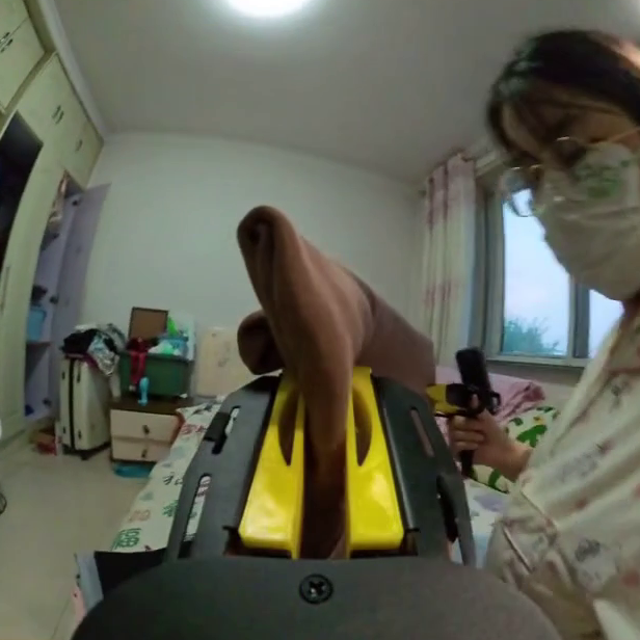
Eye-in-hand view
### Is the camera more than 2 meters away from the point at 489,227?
Yes.

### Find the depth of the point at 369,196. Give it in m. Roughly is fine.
I'd say 4.25 meters.

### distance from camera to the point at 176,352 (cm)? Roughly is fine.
The camera is 277 centimeters from the point at 176,352.

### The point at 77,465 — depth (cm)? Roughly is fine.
I'd say 202 centimeters.

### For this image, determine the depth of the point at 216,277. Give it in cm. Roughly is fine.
It's 343 centimeters away.

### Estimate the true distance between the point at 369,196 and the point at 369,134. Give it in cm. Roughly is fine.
About 96 centimeters, straight-line.

